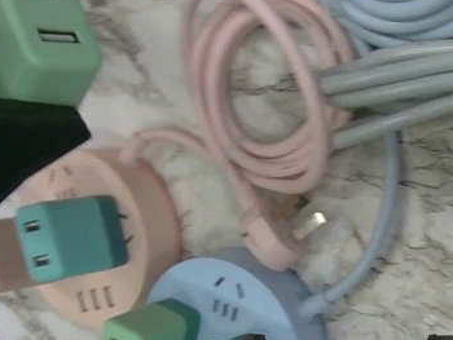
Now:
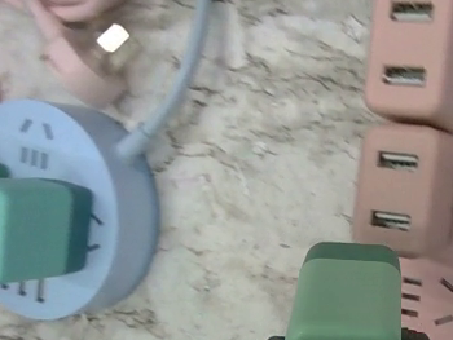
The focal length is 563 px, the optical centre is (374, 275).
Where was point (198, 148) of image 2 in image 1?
[371, 308]
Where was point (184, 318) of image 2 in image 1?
out of view
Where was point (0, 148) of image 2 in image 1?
[194, 296]
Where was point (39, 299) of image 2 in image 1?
out of view
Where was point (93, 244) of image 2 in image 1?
out of view
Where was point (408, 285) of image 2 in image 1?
out of view
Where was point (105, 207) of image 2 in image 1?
out of view
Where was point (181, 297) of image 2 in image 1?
out of view
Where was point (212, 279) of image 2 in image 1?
out of view
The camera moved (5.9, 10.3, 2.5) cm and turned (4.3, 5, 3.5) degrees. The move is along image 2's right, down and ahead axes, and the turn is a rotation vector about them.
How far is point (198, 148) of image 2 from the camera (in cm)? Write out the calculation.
Match in image 1: (371, 308)
Lens distortion: small
Without the rotation = (371, 308) rotated by (-4.3, -5, -3.5) degrees = (325, 353)
Disparity in y = 353 − 148 = 205 px
Pixels from centre = 353 − 275 = 78 px
Depth = (focal length × move down − pixels from centre × move ahead) ÷ disparity = (563 × 10.3 − 78 × 2.5) ÷ 205 = (5798.9 − 195) ÷ 205 = 5603.9 ÷ 205 = 27.3 cm
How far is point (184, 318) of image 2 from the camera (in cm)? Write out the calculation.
Match in image 1: out of view, so can't triangulate
Depth ≈ 28.8 cm
